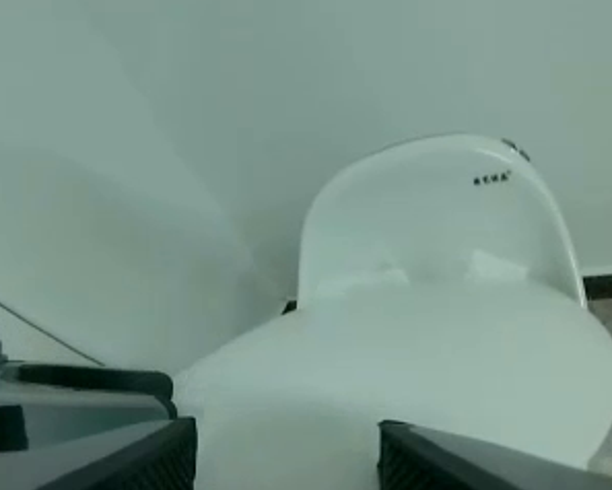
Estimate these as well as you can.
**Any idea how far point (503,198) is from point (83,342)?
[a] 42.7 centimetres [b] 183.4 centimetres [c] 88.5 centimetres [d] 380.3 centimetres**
[c] 88.5 centimetres

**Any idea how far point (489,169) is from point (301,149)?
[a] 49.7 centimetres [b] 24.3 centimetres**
[a] 49.7 centimetres

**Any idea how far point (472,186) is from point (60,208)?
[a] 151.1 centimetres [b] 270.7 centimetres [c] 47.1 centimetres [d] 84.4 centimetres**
[d] 84.4 centimetres

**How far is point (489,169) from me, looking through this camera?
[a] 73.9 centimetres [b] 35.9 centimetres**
[b] 35.9 centimetres

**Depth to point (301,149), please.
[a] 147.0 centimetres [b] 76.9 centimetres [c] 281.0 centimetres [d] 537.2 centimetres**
[b] 76.9 centimetres

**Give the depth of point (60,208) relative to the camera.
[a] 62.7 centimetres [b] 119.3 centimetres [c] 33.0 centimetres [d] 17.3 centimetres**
[a] 62.7 centimetres

